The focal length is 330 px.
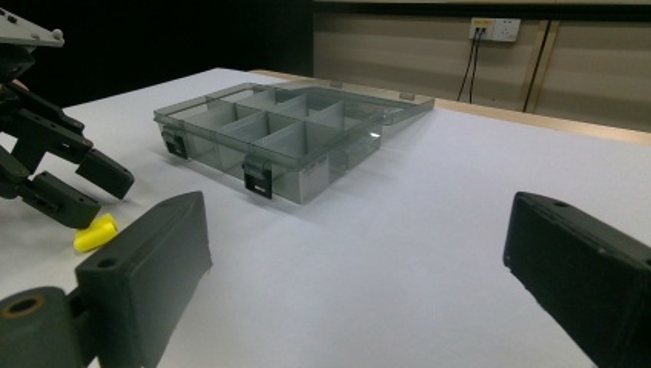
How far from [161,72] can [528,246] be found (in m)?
1.011

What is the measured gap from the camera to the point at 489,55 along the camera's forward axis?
4.409ft

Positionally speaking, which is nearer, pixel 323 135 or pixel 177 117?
pixel 323 135

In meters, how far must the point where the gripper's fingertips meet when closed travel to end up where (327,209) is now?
0.143

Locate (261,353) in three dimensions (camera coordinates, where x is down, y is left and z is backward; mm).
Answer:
(81, 30, -159)

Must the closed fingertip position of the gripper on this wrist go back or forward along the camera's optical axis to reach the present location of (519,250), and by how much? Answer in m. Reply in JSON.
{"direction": "back", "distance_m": 0.026}

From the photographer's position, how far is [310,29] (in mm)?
1413

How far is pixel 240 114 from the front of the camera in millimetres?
350

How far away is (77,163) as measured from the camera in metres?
0.255

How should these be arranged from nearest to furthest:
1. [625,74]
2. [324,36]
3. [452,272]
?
[452,272] < [625,74] < [324,36]

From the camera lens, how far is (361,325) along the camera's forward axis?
16.9 cm

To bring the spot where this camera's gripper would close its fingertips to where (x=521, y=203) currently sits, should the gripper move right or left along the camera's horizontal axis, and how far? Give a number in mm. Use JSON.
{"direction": "right", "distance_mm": 41}

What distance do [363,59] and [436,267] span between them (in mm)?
1588

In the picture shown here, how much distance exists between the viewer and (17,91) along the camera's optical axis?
23.9cm

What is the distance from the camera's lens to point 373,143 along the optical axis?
1.053 ft

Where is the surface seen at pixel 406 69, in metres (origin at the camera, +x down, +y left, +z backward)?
(-0.529, -0.376, -1.547)

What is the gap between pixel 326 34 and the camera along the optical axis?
1.680 meters

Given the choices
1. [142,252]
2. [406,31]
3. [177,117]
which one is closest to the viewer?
[142,252]

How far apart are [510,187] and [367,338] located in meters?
0.182

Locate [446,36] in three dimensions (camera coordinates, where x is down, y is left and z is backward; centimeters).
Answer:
(-61.8, -50.5, -138.8)

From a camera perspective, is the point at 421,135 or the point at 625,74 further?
the point at 625,74

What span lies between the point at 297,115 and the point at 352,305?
236 mm

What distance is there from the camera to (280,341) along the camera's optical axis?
164 mm

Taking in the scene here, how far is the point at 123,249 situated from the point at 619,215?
0.299 metres

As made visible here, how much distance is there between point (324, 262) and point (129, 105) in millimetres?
440

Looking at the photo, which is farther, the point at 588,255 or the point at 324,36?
the point at 324,36

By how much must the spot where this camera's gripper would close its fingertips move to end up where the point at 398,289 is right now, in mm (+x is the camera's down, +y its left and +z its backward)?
(53, -32, -75)
